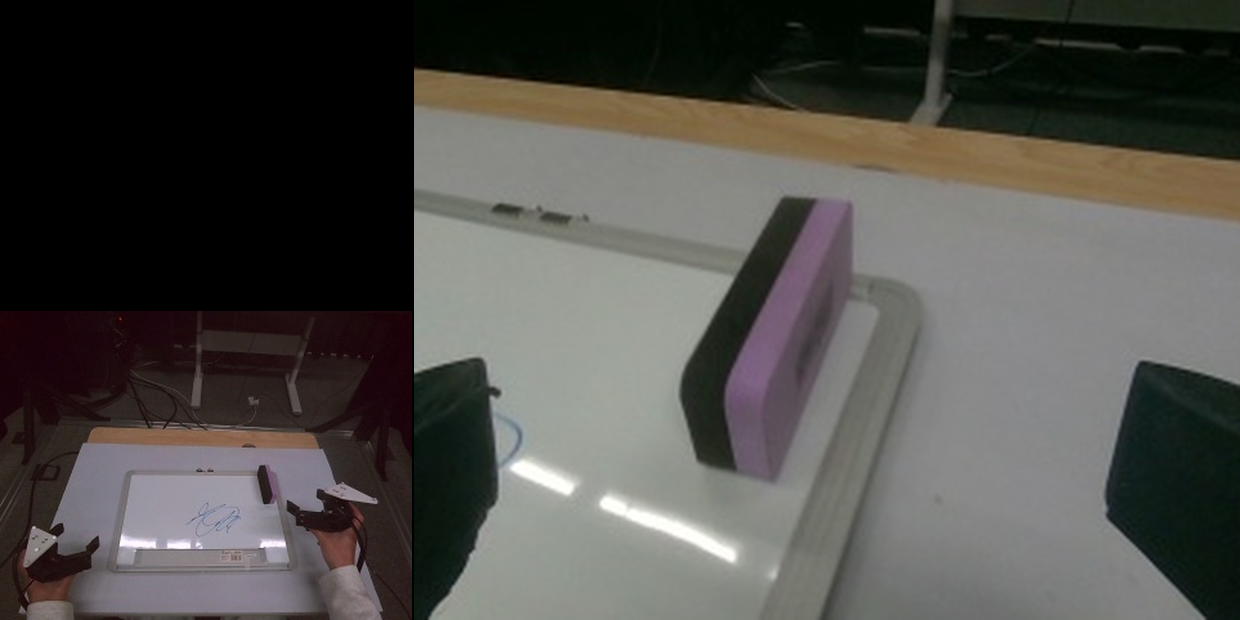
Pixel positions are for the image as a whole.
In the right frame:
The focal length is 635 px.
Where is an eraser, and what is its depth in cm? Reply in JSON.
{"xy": [776, 333], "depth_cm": 20.6}
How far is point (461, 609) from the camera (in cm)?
20.4
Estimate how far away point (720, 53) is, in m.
1.862
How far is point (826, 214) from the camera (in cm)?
24.8
